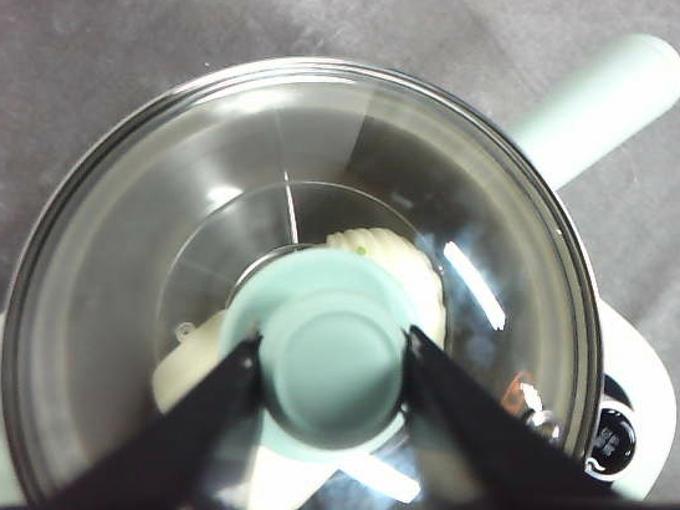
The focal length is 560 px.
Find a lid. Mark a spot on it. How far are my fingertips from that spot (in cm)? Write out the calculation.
Where the fingertips would meet: pixel (338, 347), depth ≈ 12.3 cm
Lid: pixel (259, 162), depth ≈ 17.9 cm
Forward = object depth − fingertip depth = 17.9 − 12.3 = 5.6 cm
Right of the fingertips ≈ -2.5 cm
Down from the fingertips ≈ -4.5 cm
Distance = √(forward² + right² + down²) = √(5.6² + (-2.5)² + (-4.5)²) = 7.6 cm
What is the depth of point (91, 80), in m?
0.29
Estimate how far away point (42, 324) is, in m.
0.15
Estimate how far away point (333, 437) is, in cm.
10.5
